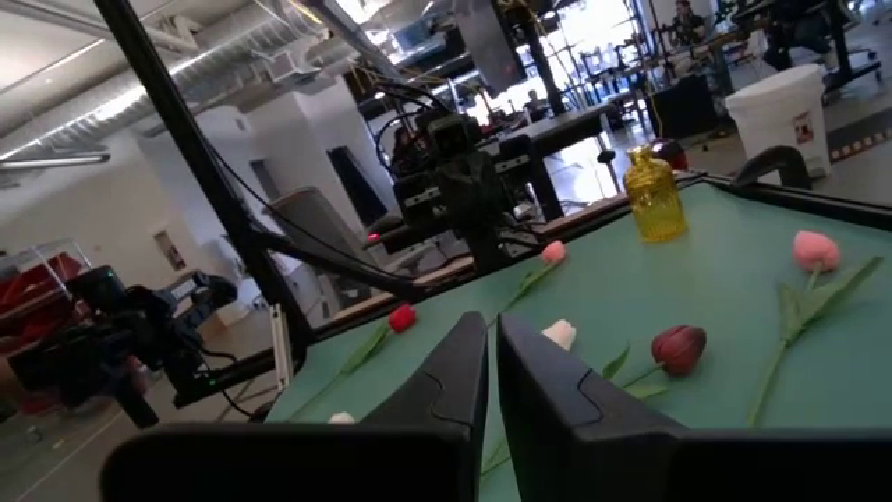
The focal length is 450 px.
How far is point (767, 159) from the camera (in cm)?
62.1
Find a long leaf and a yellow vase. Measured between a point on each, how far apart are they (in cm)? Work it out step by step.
Long leaf: at (364, 353), depth ≈ 65.9 cm
Yellow vase: at (651, 190), depth ≈ 59.7 cm
Gap in the image plane ≈ 45.4 cm
Depth gap = 65.9 − 59.7 = 6.2 cm
Distance = √(gap in the image plane² + depth gap²) = √(45.4² + 6.2²) = 45.8 cm
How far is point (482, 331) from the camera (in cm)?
9.5
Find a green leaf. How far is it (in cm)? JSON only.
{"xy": [615, 364], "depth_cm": 38.7}
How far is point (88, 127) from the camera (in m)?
4.34
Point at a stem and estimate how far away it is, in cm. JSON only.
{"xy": [785, 343], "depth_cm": 34.3}
